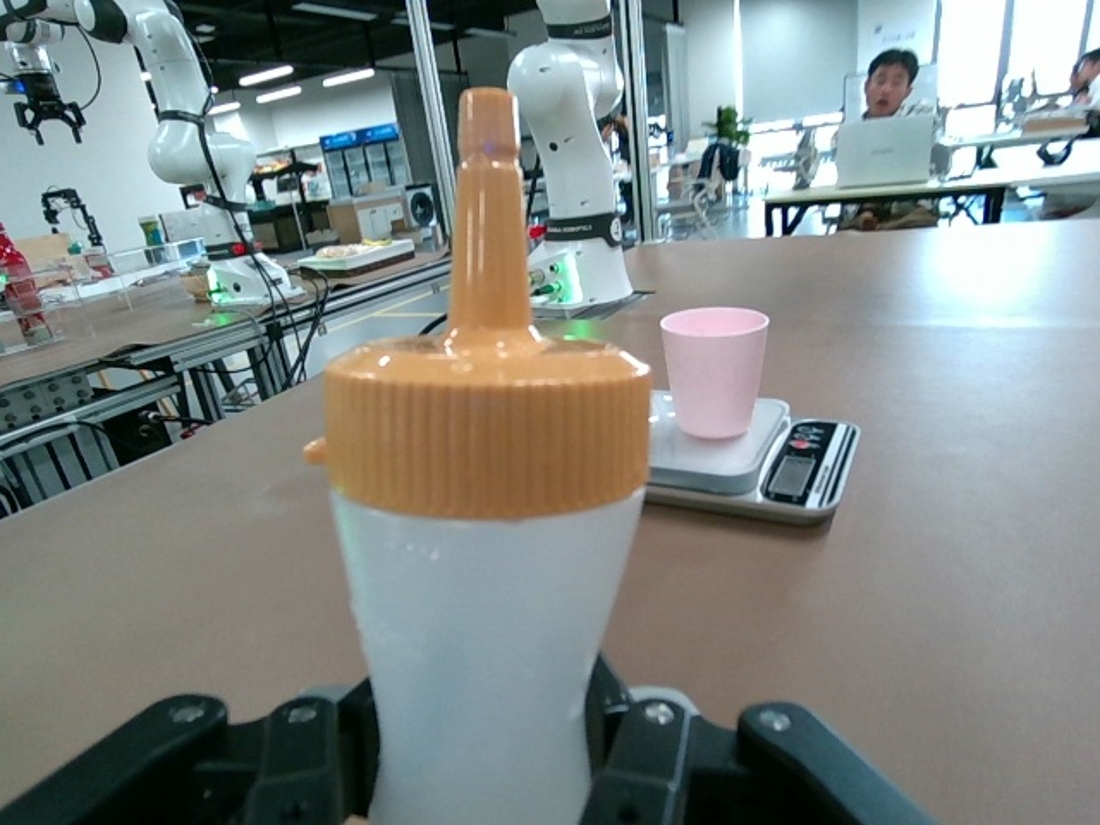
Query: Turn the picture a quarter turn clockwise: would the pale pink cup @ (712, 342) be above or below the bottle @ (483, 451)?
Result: below
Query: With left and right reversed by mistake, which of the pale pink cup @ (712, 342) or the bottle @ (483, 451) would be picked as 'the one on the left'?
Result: the pale pink cup
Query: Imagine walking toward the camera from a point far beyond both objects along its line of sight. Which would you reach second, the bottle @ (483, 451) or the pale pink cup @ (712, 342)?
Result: the bottle
